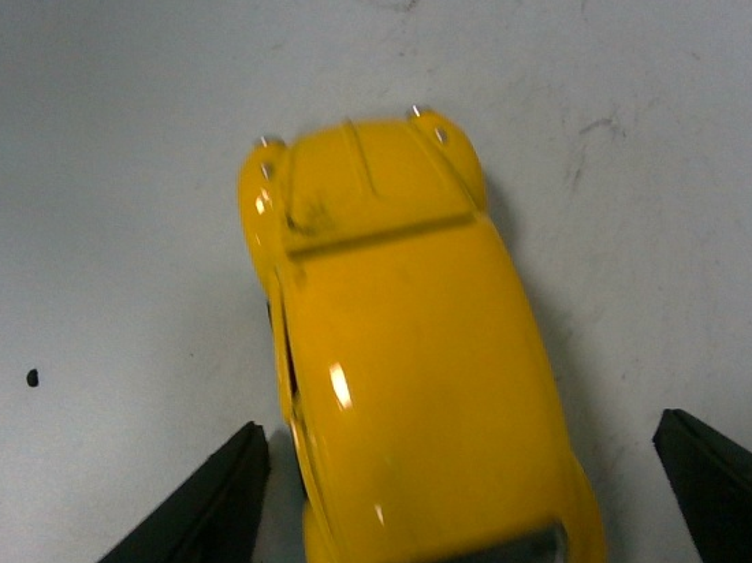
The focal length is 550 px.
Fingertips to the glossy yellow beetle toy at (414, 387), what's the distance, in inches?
It measures 0.9in.
